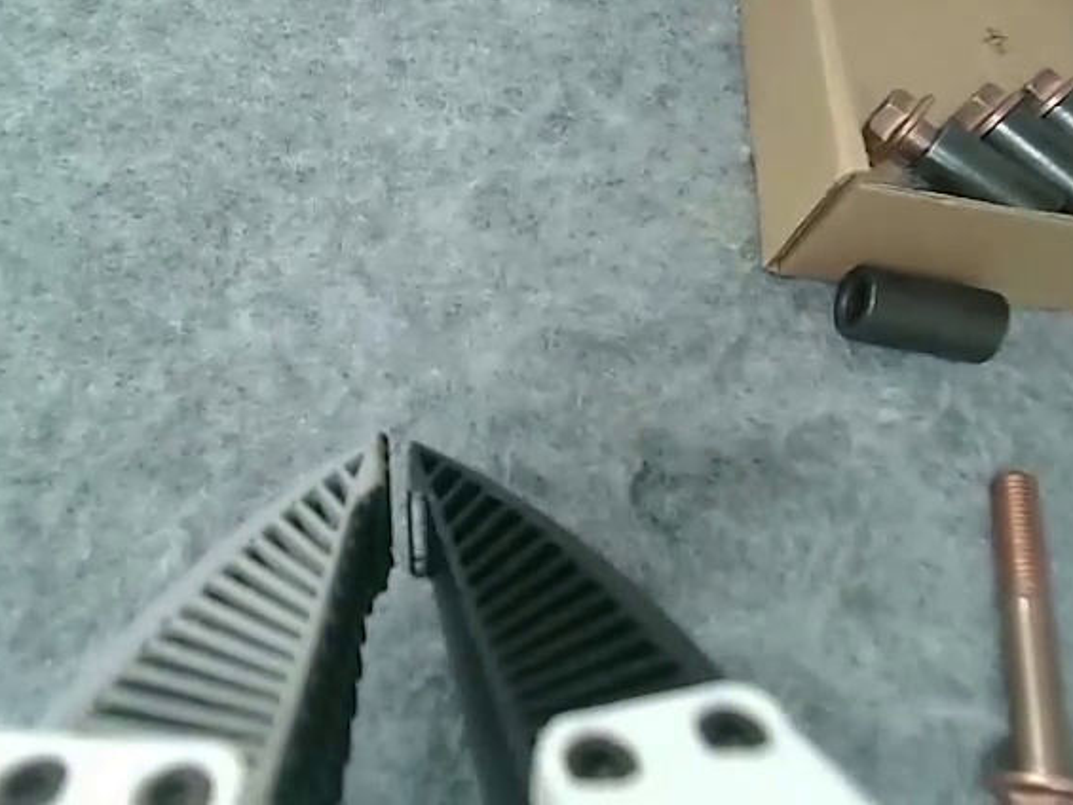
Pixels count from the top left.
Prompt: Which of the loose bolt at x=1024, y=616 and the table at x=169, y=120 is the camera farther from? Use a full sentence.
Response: Of the two, the loose bolt at x=1024, y=616 and the table at x=169, y=120, the farther is the table.

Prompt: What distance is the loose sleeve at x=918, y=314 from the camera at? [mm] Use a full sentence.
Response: Seen from the camera, the loose sleeve at x=918, y=314 lies at a depth of 191 mm.

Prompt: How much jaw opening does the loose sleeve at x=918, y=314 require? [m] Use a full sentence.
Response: The width across the loose sleeve at x=918, y=314 works out to 0.017 m.

